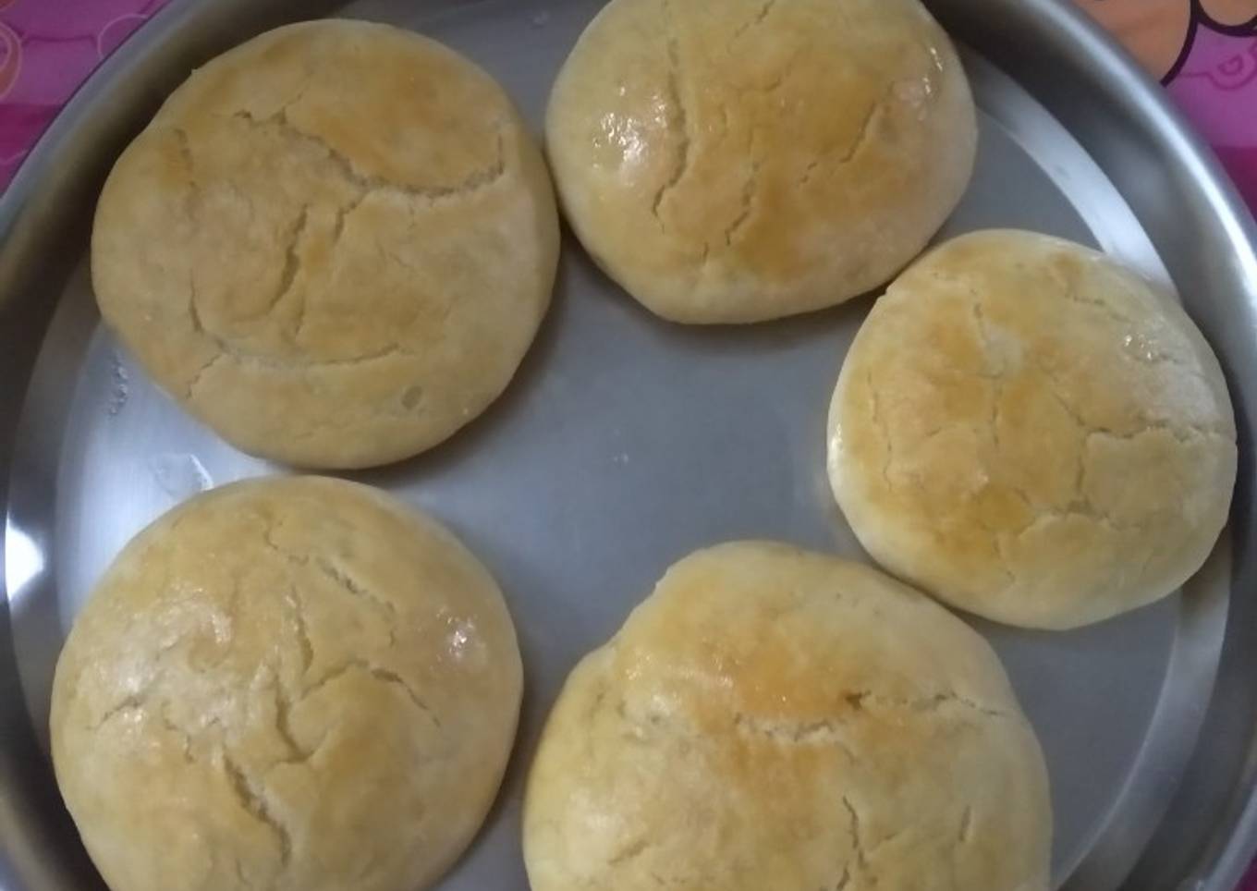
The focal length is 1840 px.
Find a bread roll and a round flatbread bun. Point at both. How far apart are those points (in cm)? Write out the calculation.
Bread roll: pixel (285, 696), depth: about 34.1 cm
Round flatbread bun: pixel (329, 244), depth: about 36.4 cm
Gap across the image: about 8.7 cm
Depth gap = 36.4 - 34.1 = 2.3 cm
Total distance = sqrt(gap across the image^2 + depth gap^2) = sqrt(8.7^2 + 2.3^2) = 9.0 cm
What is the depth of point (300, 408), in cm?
37.0
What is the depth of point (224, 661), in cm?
34.3
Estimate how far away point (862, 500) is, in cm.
37.5
